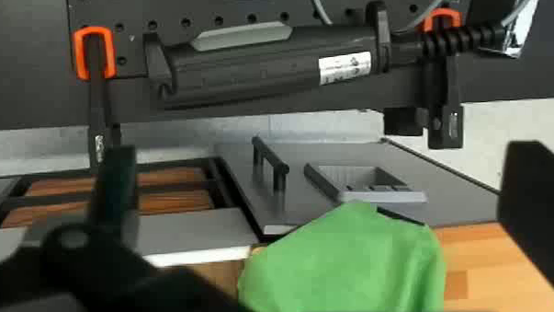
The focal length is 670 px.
1. Please report how much more distance separates the camera from the green cloth located at (346, 262) than from pixel (267, 89). Give it in cm.
Looks like 17.4 centimeters.
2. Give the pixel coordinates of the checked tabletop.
The camera can't see the checked tabletop from here.
